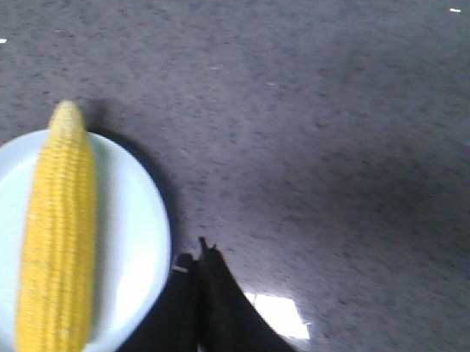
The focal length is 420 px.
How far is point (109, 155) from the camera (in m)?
0.32
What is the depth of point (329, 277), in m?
0.28
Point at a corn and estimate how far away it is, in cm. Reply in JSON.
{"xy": [57, 263], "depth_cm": 28.1}
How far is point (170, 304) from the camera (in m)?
0.09
